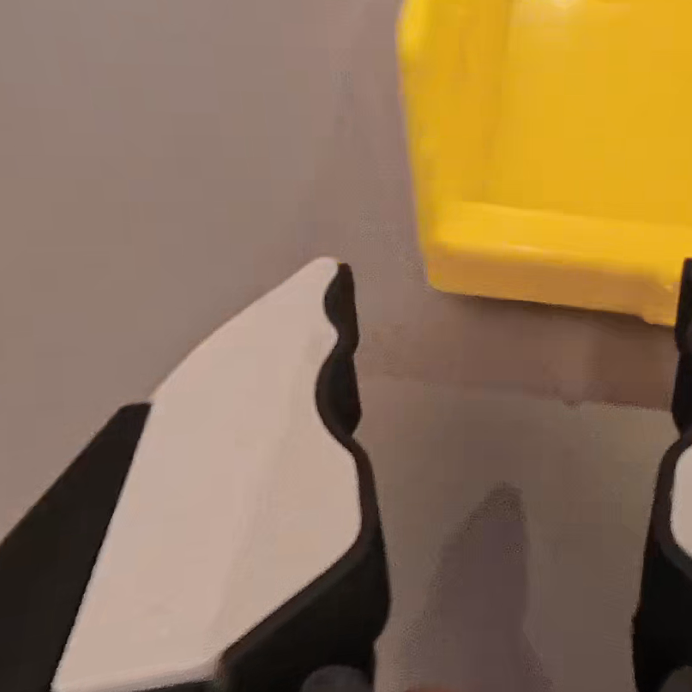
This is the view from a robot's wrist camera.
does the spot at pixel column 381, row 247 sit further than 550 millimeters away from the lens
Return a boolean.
false
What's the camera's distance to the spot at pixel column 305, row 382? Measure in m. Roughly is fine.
Maybe 0.10 meters.
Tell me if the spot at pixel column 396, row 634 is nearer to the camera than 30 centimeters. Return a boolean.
true
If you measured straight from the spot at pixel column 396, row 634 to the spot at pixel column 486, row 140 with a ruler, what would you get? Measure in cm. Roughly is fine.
Around 16 centimeters.
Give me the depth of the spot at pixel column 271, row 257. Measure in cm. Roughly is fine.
Roughly 24 centimeters.
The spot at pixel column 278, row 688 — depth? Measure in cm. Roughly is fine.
That's 7 centimeters.
